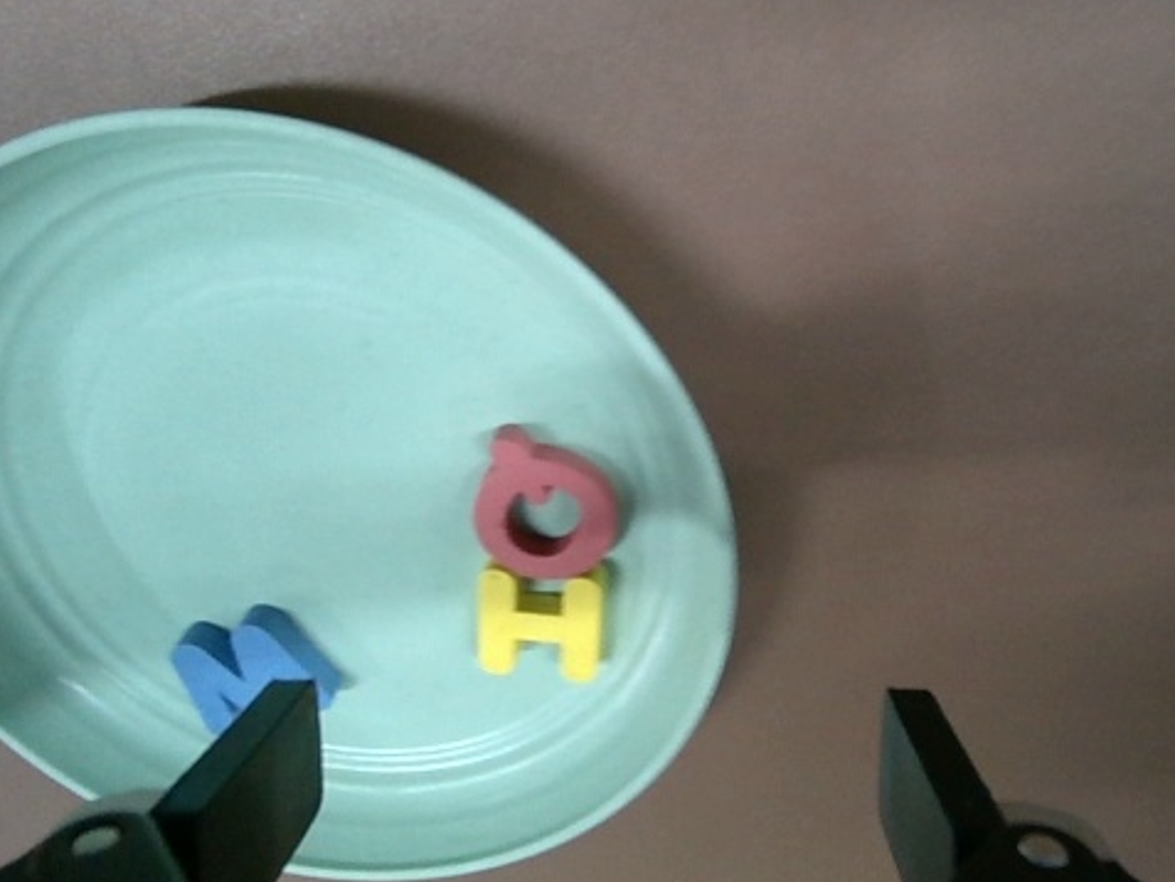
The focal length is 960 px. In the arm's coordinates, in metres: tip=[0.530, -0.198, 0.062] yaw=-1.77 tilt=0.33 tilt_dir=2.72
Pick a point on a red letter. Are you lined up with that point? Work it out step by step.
Red letter: at (538, 501)
Spot straight below the gripper: (636, 536)
Offset right in the image ≈ -0.022 m
Offset up in the image ≈ 0.012 m
Image right, in the arm's axes = (cos(yaw), sin(yaw)) = (cos(-1.77), sin(-1.77)) = (-0.198, -0.980)
Image up, in the arm's axes = (-sin(yaw), cos(yaw)) = (0.980, -0.198)
Move = offset right × image right + offset up × image up = -0.022 × (-0.198, -0.980) + 0.012 × (0.980, -0.198) = (0.016, 0.019) m
Goal = tip + move = (0.530, -0.198) + (0.016, 0.019) = (0.546, -0.179) m
Distance to move = √(0.016² + 0.019²) = 0.025 m
Lined up (within 0.02 m)? 0.025 ≥ 0.02, so no
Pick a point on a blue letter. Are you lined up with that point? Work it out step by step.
Blue letter: at (250, 663)
Spot straight below the gripper: (636, 536)
Offset right in the image ≈ -0.101 m
Offset up in the image ≈ -0.040 m
Image right, in the arm's axes = (cos(yaw), sin(yaw)) = (cos(-1.77), sin(-1.77)) = (-0.198, -0.980)
Image up, in the arm's axes = (-sin(yaw), cos(yaw)) = (0.980, -0.198)
Move = offset right × image right + offset up × image up = -0.101 × (-0.198, -0.980) + (-0.040) × (0.980, -0.198) = (-0.019, 0.107) m
Goal = tip + move = (0.530, -0.198) + (-0.019, 0.107) = (0.511, -0.091) m
Distance to move = √((-0.019)² + 0.107²) = 0.109 m
Lined up (within 0.02 m)? 0.109 ≥ 0.02, so no
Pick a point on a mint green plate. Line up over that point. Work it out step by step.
Mint green plate: at (237, 390)
Spot straight below the gripper: (636, 536)
Offset right in the image ≈ -0.092 m
Offset up in the image ≈ 0.035 m
Image right, in the arm's axes = (cos(yaw), sin(yaw)) = (cos(-1.77), sin(-1.77)) = (-0.198, -0.980)
Image up, in the arm's axes = (-sin(yaw), cos(yaw)) = (0.980, -0.198)
Move = offset right × image right + offset up × image up = -0.092 × (-0.198, -0.980) + 0.035 × (0.980, -0.198) = (0.053, 0.083) m
Goal = tip + move = (0.530, -0.198) + (0.053, 0.083) = (0.583, -0.115) m
Distance to move = √(0.053² + 0.083²) = 0.098 m
Lined up before moving (within 0.02 m)? 0.098 ≥ 0.02, so no
